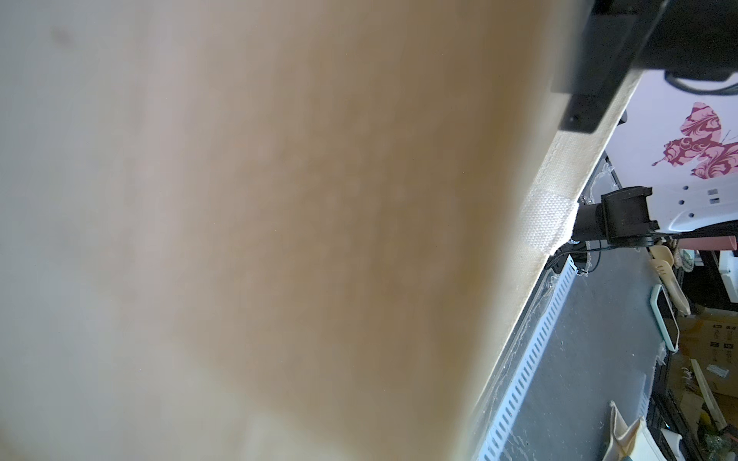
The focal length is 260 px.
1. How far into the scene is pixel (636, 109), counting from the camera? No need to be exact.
Roughly 593 mm.
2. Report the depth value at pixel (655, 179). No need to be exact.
I'd estimate 641 mm.
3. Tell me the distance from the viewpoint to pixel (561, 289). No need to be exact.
I'd say 467 mm.
